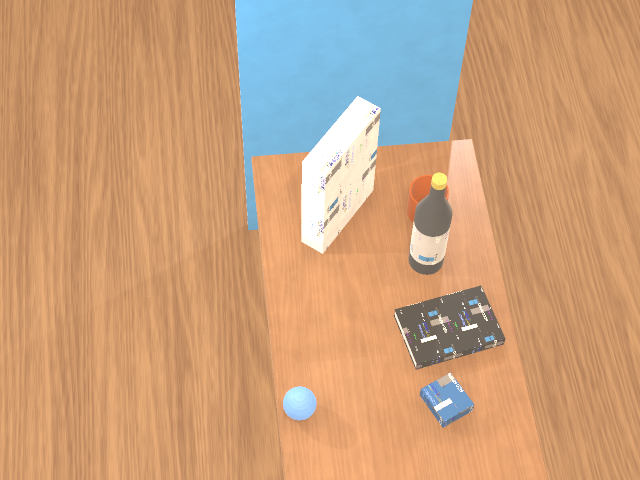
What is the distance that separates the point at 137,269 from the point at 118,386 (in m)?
0.35

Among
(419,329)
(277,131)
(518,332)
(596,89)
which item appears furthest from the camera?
(596,89)

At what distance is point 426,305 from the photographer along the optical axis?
2.60m

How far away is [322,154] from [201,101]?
131.5cm

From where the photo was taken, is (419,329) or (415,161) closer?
(419,329)

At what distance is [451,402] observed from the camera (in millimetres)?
2471

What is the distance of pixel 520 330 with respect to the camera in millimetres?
3307

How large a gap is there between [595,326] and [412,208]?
871 mm

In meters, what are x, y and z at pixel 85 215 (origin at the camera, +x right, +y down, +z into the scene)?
(-0.658, -0.069, 3.482)

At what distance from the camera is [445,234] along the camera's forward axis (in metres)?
2.55

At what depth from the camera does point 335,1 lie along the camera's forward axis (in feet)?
8.97

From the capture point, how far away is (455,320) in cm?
257.7

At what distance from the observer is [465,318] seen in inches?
101.59

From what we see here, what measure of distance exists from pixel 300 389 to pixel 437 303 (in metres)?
0.36

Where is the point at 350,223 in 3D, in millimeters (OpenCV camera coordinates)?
(67, -36, 2734)

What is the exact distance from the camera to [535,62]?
12.519ft

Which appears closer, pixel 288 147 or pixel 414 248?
pixel 414 248

